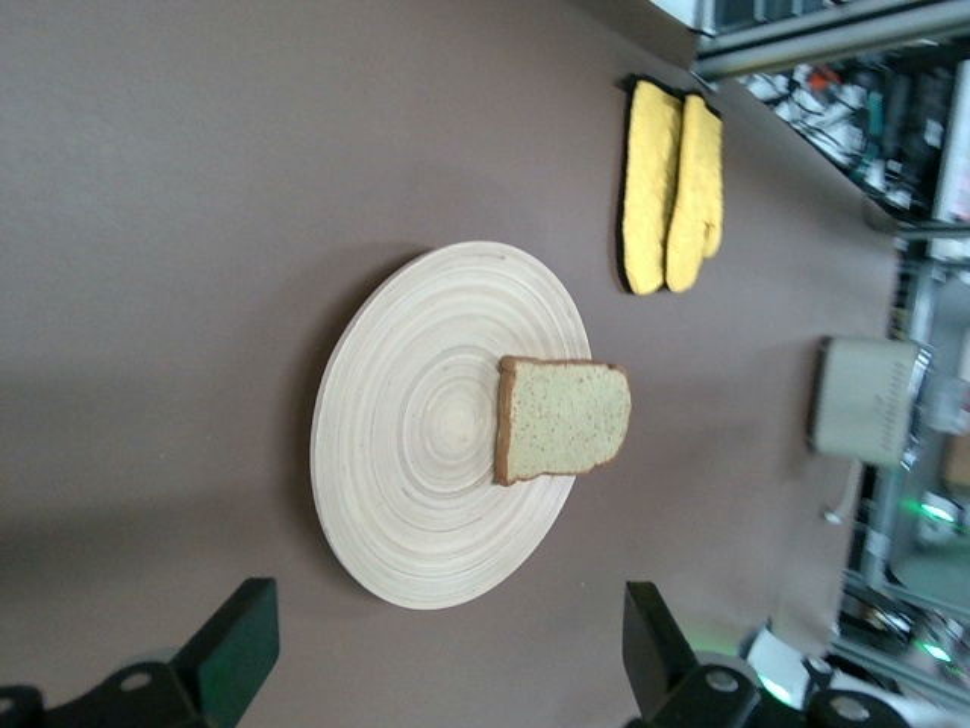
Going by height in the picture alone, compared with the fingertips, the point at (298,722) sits lower.
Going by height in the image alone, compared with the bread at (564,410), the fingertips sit lower.
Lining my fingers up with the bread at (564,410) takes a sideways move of 79 mm right.
